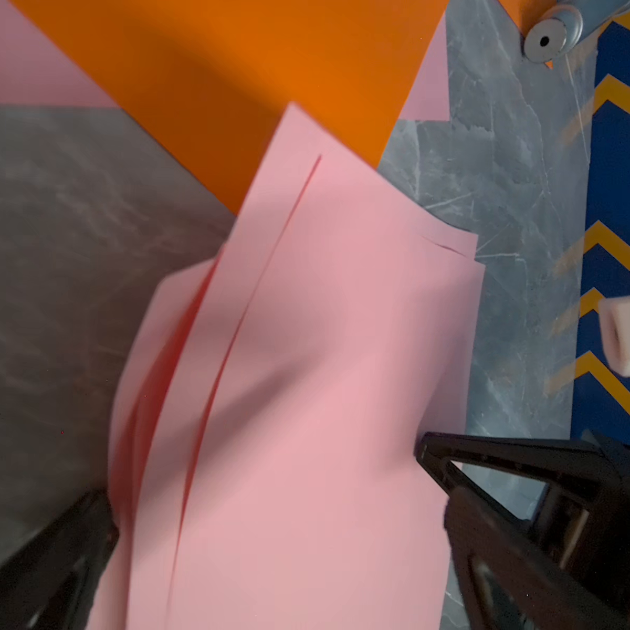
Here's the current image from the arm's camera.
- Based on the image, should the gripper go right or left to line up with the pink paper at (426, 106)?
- Right
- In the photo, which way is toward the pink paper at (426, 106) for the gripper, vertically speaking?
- Up
